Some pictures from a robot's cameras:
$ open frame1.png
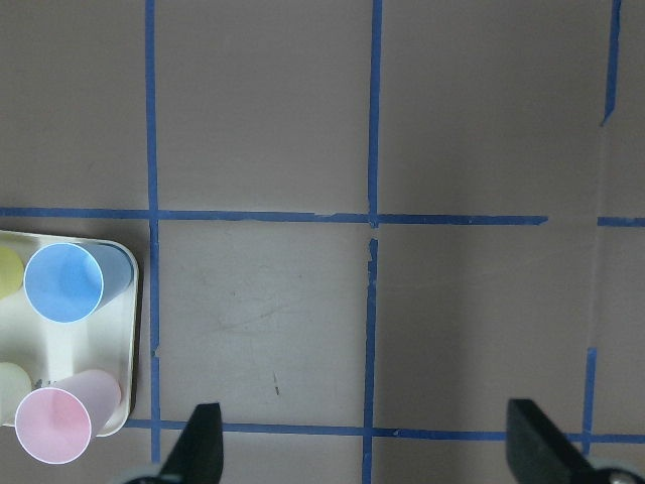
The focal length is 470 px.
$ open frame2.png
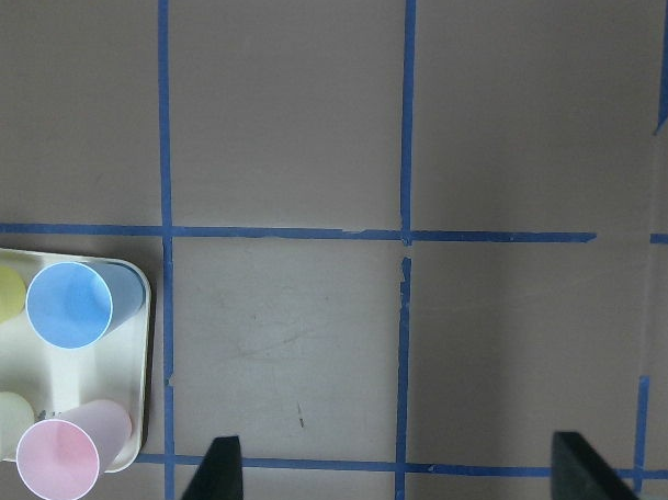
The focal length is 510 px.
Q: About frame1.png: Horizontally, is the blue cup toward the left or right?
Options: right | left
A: left
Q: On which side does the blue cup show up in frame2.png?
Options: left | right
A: left
